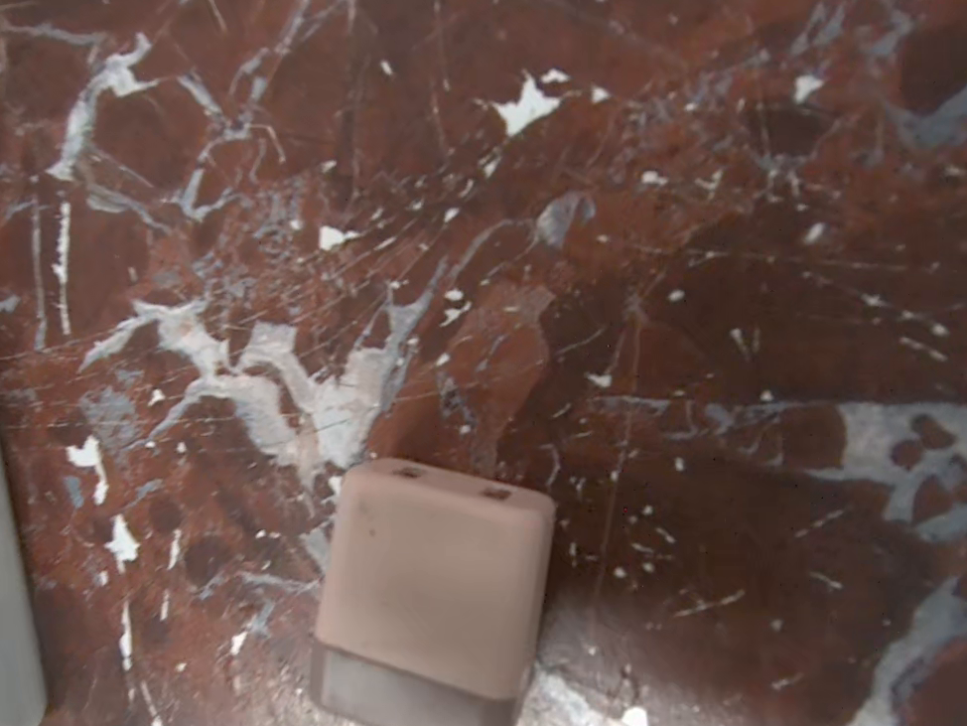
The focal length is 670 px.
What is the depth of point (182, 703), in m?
0.18
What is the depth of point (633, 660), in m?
0.14
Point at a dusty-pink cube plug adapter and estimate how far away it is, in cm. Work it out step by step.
Position in the image: (438, 580)
Opposite edges: (318, 614), (534, 652)
Apparent span = √((534 - 318)² + (652 - 614)²) = 219 px
Real span ≈ 4.1 cm
Depth = focal length · real span / apparent span = 670 · 4.1 / 219 = 12.5 cm
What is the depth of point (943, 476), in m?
0.12
